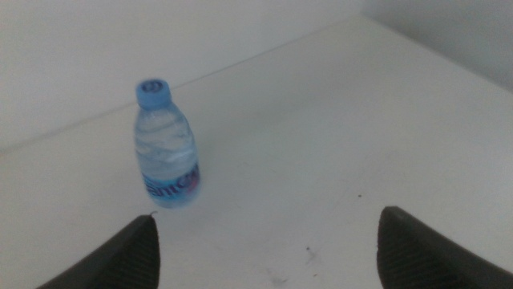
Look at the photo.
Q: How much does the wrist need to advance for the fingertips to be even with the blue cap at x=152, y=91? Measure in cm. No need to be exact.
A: ~24 cm
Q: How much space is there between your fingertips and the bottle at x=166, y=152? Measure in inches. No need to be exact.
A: ~11 in
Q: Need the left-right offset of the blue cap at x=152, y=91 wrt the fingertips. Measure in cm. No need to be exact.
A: Left: 10 cm
